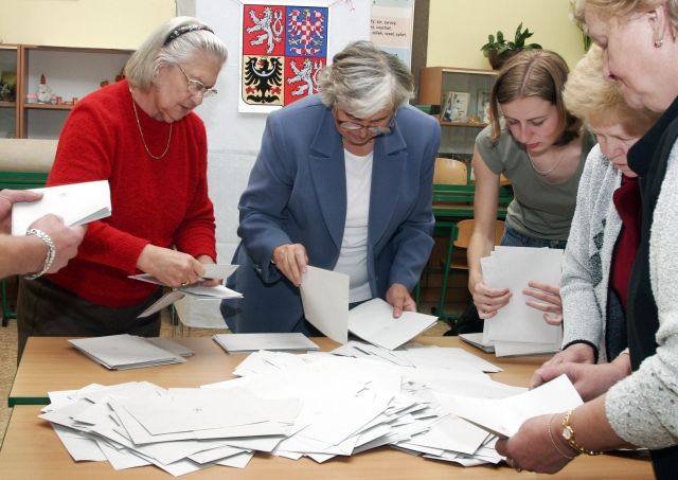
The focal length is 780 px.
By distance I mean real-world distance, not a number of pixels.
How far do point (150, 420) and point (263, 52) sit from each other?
2515 mm

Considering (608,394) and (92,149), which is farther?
(92,149)

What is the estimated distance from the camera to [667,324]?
1.06m

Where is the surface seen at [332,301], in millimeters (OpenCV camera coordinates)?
(-19, 167, 2131)

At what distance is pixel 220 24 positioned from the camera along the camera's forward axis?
367 centimetres

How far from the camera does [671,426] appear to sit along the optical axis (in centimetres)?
113

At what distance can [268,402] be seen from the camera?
168cm

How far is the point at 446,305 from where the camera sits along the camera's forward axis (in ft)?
22.8

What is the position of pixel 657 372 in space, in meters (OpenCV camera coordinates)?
(0.45, 0.19, 1.11)

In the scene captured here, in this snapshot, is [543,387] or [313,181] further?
[313,181]

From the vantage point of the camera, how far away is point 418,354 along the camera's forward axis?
87.4 inches

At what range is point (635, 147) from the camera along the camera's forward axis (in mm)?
1228

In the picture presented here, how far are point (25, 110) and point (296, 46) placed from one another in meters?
3.93

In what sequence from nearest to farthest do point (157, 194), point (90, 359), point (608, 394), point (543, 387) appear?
1. point (608, 394)
2. point (543, 387)
3. point (90, 359)
4. point (157, 194)

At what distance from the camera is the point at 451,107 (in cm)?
727

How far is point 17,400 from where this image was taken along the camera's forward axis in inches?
67.3

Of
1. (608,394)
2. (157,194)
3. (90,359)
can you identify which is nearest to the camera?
(608,394)

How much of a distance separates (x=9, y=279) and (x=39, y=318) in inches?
162

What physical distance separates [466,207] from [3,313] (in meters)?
3.54

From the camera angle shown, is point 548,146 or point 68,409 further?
point 548,146

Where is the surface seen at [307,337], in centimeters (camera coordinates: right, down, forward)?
(-10, 30, 239)

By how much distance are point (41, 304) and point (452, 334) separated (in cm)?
134

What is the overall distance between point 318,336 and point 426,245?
1.52ft
